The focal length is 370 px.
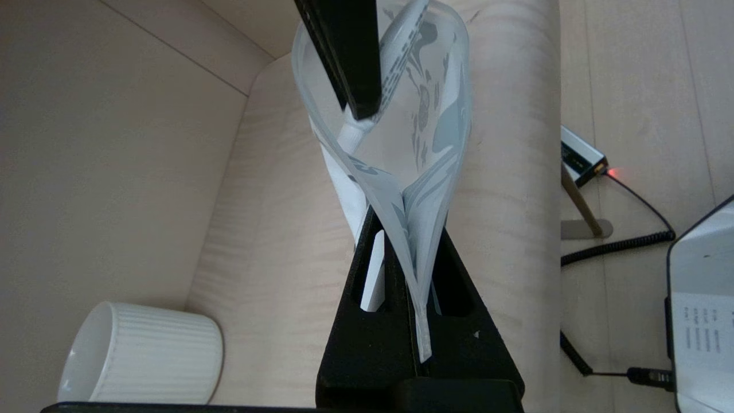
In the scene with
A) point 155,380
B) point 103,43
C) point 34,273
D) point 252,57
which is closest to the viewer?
point 155,380

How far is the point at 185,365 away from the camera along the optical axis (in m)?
0.309

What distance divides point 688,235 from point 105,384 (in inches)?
29.49

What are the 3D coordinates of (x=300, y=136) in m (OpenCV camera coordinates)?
(-0.070, -0.076, 0.384)

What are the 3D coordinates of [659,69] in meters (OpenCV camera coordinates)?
(0.703, -0.344, 0.907)

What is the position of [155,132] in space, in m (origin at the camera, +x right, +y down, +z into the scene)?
(-0.238, -0.088, 0.415)

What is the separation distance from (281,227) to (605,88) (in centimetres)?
98.7

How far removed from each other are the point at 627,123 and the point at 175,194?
995mm

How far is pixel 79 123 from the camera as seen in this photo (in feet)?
1.197

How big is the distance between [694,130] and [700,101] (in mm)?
72

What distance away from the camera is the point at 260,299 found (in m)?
0.332

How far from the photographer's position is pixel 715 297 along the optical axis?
53.1 cm

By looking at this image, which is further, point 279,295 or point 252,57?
point 252,57

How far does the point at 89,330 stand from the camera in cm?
32.2

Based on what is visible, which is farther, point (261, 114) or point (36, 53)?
point (261, 114)

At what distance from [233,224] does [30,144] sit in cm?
19.0

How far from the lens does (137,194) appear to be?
0.398 meters

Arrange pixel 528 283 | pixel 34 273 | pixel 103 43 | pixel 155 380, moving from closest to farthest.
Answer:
pixel 528 283
pixel 155 380
pixel 34 273
pixel 103 43

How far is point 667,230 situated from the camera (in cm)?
79.1

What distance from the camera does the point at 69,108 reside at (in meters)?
0.359

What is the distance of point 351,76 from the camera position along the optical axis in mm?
125

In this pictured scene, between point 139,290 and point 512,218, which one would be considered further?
point 139,290

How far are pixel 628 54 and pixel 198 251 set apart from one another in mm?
1112
